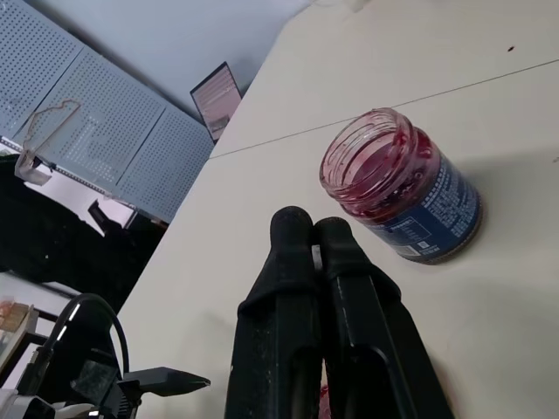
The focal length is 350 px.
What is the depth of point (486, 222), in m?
0.188
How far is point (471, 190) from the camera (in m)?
0.182
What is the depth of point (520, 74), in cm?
22.3
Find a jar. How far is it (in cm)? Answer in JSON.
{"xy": [398, 182], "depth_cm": 15.8}
